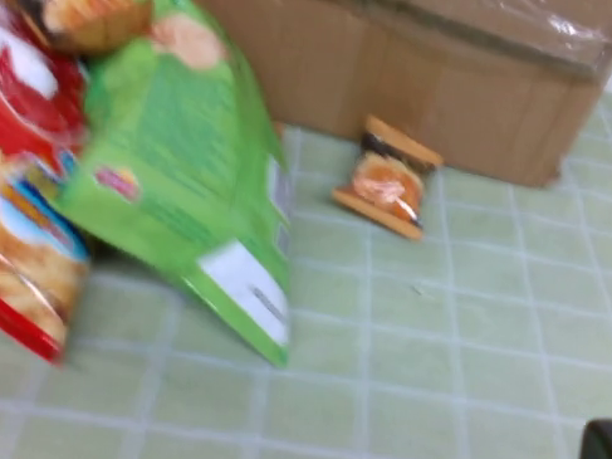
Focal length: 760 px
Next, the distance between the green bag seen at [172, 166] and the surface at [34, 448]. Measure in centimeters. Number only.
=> 12.9
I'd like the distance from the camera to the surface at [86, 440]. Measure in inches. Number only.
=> 12.7
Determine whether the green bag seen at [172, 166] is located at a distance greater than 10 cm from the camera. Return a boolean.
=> True
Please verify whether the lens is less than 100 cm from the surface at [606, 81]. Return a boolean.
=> True
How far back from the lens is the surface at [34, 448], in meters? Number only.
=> 0.315
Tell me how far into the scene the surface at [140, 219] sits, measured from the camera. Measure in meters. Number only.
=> 0.313
